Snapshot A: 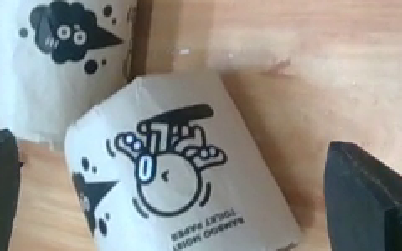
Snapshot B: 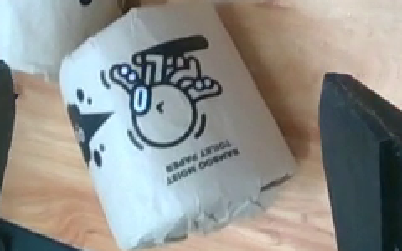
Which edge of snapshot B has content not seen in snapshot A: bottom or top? bottom
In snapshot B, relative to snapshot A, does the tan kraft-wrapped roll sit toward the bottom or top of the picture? top
